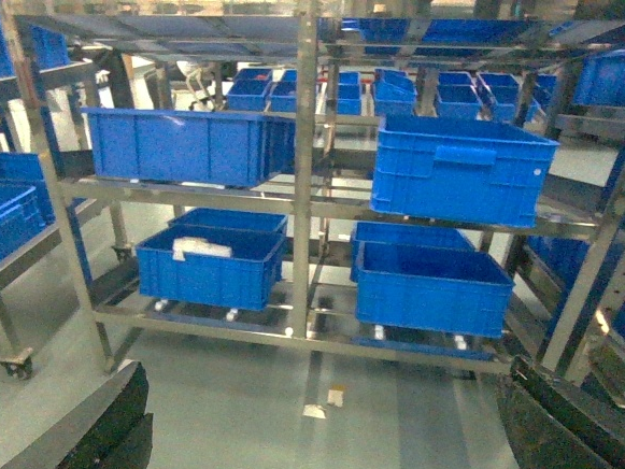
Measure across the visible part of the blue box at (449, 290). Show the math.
True size ≈ 41.5 cm
Edges: (357, 280), (508, 297)
Apparent size = √((508 − 357)² + (297 − 280)²) = 152 px
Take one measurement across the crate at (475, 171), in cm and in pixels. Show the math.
True size ≈ 31.0 cm
Edges: (376, 161), (543, 179)
Apparent size = √((543 − 376)² + (179 − 161)²) = 168 px
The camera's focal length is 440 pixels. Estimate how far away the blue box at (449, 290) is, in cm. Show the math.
Depth = focal length × true size ÷ apparent size = 440 × 41.5 ÷ 152 = 120.1 cm
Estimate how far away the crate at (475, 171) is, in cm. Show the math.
Depth = focal length × true size ÷ apparent size = 440 × 31.0 ÷ 168 = 81.2 cm
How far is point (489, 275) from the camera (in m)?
1.361
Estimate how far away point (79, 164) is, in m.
1.188
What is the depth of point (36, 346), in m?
1.581
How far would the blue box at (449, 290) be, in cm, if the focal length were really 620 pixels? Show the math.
Depth = focal length × true size ÷ apparent size = 620 × 41.5 ÷ 152 = 169.3 cm
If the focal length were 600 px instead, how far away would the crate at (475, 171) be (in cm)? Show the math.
Depth = focal length × true size ÷ apparent size = 600 × 31.0 ÷ 168 = 110.7 cm
